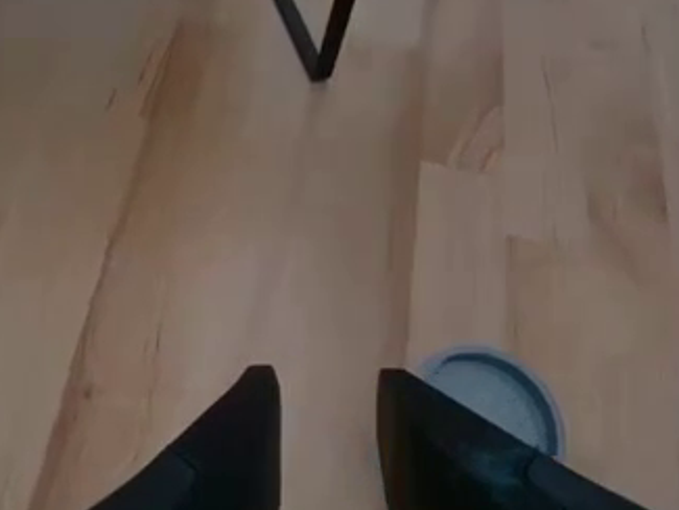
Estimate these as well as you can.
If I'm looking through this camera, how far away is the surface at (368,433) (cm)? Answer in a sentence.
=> The surface at (368,433) is at a depth of 28.2 centimetres.
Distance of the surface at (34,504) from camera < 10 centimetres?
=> no
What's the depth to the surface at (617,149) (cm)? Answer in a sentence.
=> The camera is separated from the surface at (617,149) by 39.5 centimetres.
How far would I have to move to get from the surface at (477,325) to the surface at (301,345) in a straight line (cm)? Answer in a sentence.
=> Measured in 3D, the distance from the surface at (477,325) to the surface at (301,345) is 8.4 centimetres.
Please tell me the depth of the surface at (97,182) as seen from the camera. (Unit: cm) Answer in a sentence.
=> From the lens, the surface at (97,182) is about 30.7 centimetres away.
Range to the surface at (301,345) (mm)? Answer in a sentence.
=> The surface at (301,345) sits 293 millimetres from the camera.
